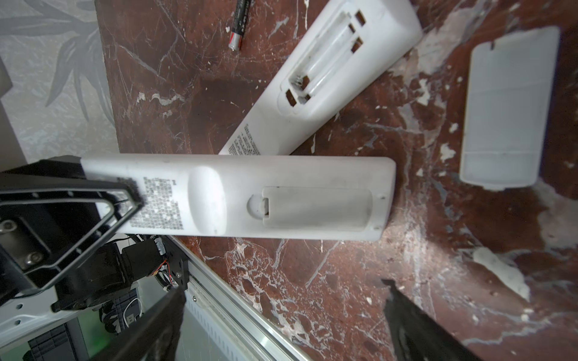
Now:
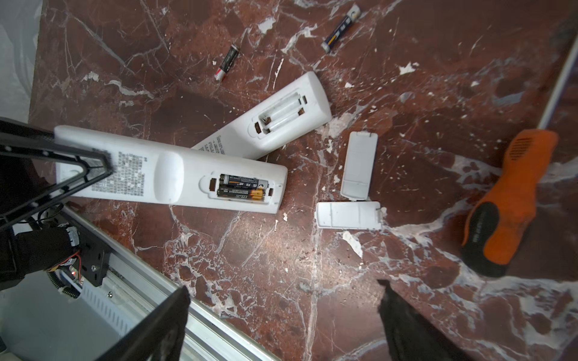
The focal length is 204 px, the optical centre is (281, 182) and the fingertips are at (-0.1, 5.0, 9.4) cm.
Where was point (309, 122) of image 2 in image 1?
[376, 58]
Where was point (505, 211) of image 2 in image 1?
out of view
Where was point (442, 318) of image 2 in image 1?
out of view
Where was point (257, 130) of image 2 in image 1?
[291, 101]
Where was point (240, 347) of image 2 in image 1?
out of view
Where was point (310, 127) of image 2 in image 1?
[379, 67]
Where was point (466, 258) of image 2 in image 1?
out of view
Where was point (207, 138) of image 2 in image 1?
[235, 131]
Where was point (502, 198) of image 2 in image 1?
out of view
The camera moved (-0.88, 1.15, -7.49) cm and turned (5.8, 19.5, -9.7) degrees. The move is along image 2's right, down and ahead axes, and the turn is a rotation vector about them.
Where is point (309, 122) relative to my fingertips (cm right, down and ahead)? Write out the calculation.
Same point in image 1: (376, 58)
Lens distortion: small
With the camera's turn undone = (376, 58) rotated by (-5.8, -19.5, 9.7) degrees = (313, 105)
Disparity in y = 105 - 122 = -17 px
Pixels from centre = 105 - 182 = -77 px
Depth = (focal length * move down - pixels from centre * move ahead) / disparity = (204 * 1.15 - (-77) * (-7.49)) / (-17) = (234.6 - 576.73) / (-17) = -342.13 / (-17) = 20.1 cm
Right of the camera ~ 2.8 cm
Down from the camera ~ -5.5 cm
From the fingertips = (right, down, depth) - fingertips = (2.8, -5.5, 20.1) - (-0.1, 5.0, 9.4) = (2.9, -10.5, 10.7) cm
If I closed now, would that point be between the fingertips? no
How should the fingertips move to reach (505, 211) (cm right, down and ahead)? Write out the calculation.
Same point in image 1: out of view, so can't triangulate
Depth by eye ~ 14.0 cm
Right of the camera = (x - centre x) * depth / focal length = (505 - 281) * 14.0 / 204 = 15.4 cm
Down from the camera = (y - centre y) * depth / focal length = (211 - 182) * 14.0 / 204 = 2.0 cm
From the fingertips = (right, down, depth) - fingertips = (15.4, 2.0, 14.0) - (-0.1, 5.0, 9.4) = (15.5, -3.0, 4.6) cm
If I closed now, would that point be between the fingertips? no
